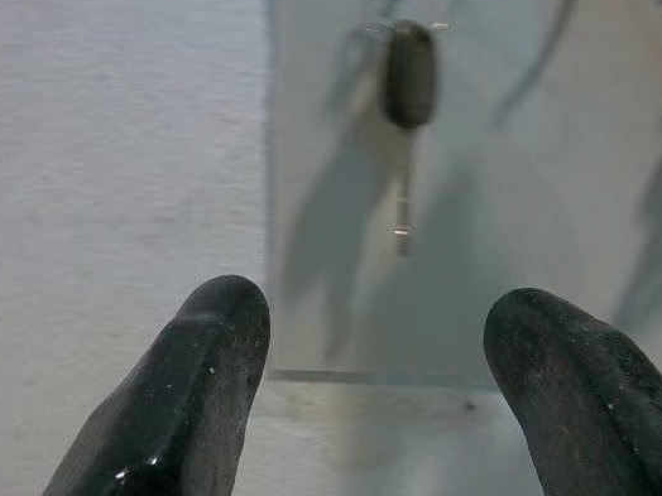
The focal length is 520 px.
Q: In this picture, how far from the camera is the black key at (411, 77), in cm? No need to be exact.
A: 16 centimetres
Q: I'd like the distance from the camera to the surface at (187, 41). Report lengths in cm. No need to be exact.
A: 19 centimetres
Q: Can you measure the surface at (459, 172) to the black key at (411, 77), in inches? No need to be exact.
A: 2 inches
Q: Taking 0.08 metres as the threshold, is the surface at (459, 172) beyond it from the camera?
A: yes
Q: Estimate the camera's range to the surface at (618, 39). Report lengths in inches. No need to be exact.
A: 7 inches
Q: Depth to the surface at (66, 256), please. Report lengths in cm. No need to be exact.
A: 22 centimetres
